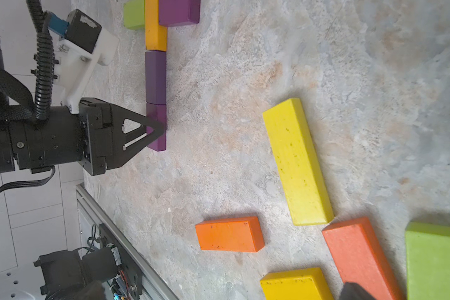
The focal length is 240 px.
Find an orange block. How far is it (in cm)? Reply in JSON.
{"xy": [224, 234], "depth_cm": 25.7}
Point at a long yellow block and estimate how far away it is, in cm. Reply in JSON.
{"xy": [293, 148], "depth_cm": 18.5}
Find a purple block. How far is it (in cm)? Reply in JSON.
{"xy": [179, 4], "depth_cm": 25.8}
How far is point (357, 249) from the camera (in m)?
0.161
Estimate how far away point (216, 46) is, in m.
0.249
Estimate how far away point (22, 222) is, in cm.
67.7
